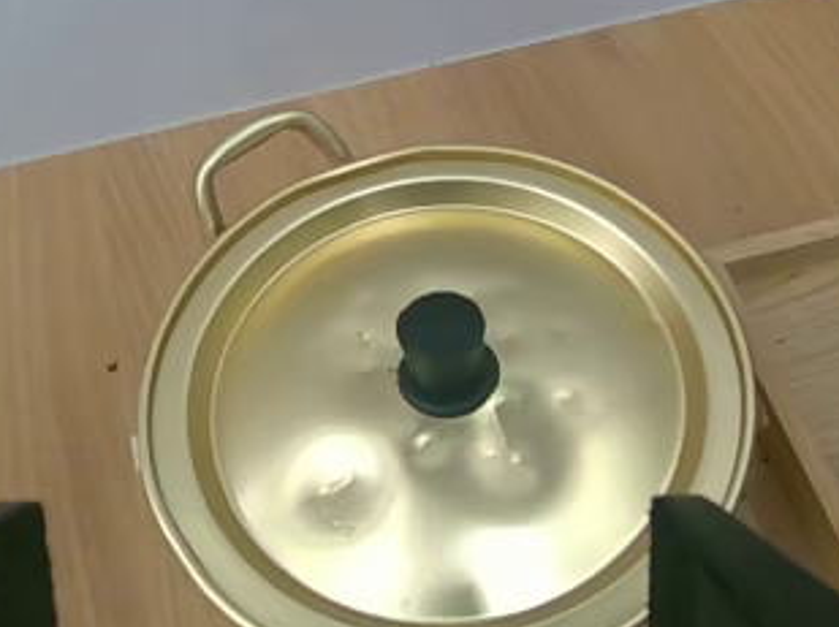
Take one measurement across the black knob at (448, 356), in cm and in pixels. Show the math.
True size ≈ 3.5 cm
Opposite edges: (448, 291), (448, 419)
Size in pixels = 419 − 291 = 128 px
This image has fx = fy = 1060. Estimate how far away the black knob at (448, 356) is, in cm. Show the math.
Depth = focal length × true size / size in pixels = 1060 × 3.5 / 128 = 29.0 cm
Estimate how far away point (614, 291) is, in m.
0.32
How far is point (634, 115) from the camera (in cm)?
45.6
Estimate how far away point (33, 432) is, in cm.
37.9
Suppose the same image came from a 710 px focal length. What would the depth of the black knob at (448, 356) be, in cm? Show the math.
Depth = focal length × true size / size in pixels = 710 × 3.5 / 128 = 19.4 cm
